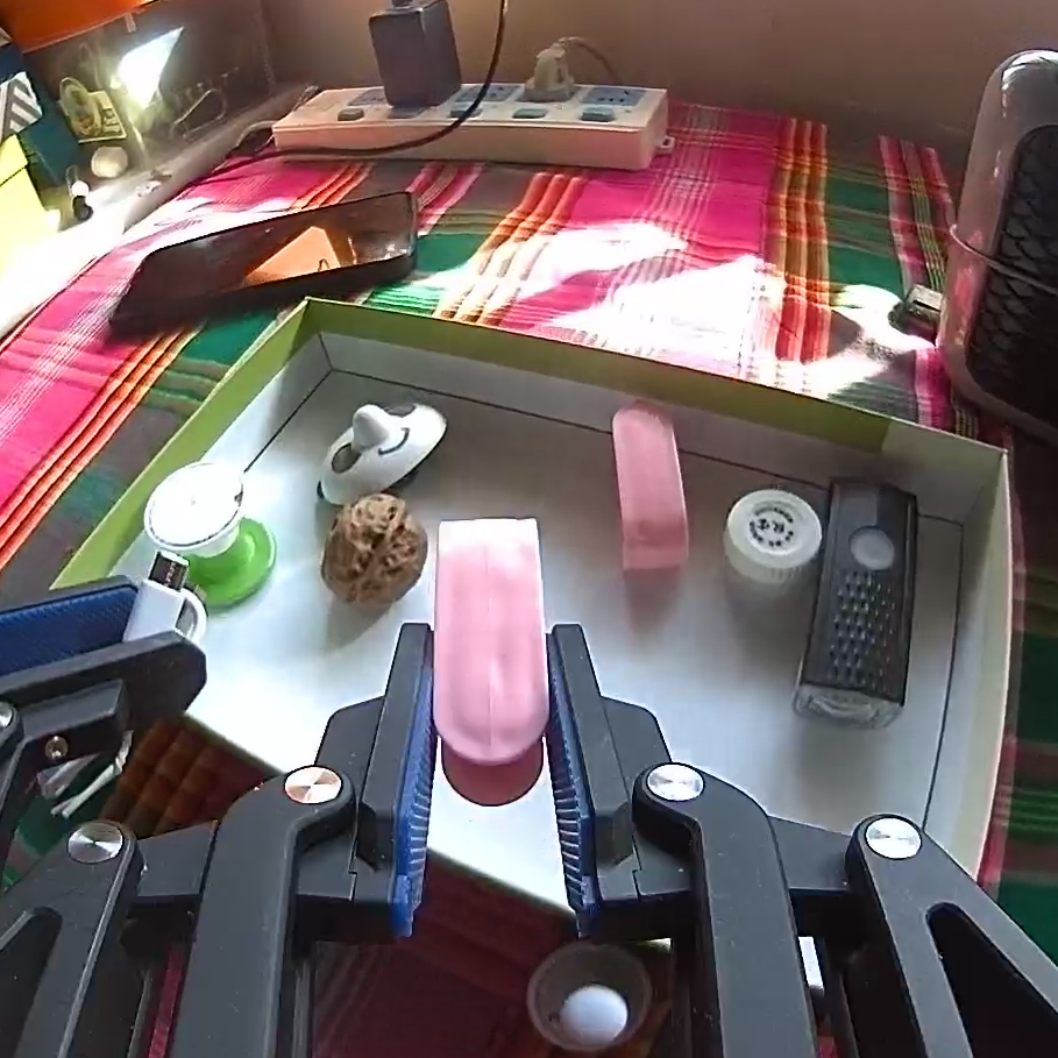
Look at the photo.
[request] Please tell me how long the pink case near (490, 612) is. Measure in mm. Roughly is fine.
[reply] ~48 mm
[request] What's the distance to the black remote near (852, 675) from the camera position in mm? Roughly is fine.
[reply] ~146 mm
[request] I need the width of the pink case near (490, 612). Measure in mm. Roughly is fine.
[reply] ~17 mm
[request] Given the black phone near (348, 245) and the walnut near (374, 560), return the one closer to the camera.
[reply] the walnut
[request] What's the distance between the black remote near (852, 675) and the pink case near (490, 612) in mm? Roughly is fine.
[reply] ~95 mm
